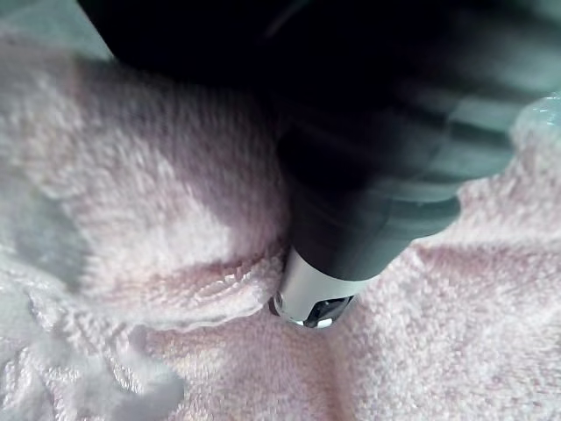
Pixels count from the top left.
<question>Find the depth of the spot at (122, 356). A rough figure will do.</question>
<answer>0.14 m</answer>
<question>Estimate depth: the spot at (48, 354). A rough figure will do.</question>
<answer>0.16 m</answer>
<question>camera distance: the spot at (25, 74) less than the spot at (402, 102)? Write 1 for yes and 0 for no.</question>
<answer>0</answer>
